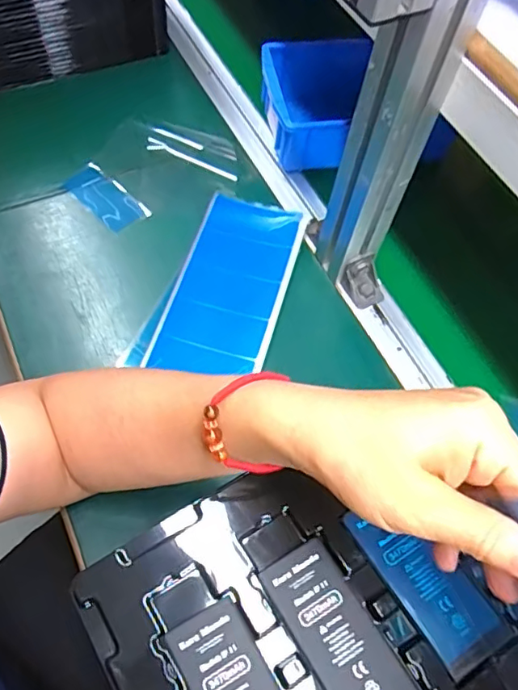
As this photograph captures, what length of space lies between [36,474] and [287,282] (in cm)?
28.8

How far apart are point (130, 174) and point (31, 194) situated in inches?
4.20

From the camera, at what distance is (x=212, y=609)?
0.302 metres

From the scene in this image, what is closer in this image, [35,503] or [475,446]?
[475,446]

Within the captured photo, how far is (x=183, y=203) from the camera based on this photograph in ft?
1.852

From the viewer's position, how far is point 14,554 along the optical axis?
57.5 cm

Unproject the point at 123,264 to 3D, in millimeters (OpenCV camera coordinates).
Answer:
(-136, -79, 533)

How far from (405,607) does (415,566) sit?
2.3cm

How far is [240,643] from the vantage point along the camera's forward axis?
295 mm

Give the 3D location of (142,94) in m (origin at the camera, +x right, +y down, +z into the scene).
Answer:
(-0.151, -0.317, 0.697)

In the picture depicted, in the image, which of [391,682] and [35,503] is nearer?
[391,682]

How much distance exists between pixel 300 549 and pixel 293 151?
16.26 inches

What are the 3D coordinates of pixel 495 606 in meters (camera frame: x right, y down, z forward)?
(0.131, 0.147, 0.318)

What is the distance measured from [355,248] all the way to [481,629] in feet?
1.009

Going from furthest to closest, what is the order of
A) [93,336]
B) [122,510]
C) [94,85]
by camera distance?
[94,85] → [93,336] → [122,510]

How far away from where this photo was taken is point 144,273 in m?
0.524

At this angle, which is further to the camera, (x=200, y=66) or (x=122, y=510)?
(x=200, y=66)

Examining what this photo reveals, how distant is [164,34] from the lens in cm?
66.7

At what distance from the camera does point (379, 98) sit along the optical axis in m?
0.388

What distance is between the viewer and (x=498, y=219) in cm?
93.3

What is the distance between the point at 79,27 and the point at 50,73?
0.204 feet

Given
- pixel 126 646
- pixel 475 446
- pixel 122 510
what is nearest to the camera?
pixel 475 446

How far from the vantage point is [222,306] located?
51.9 centimetres
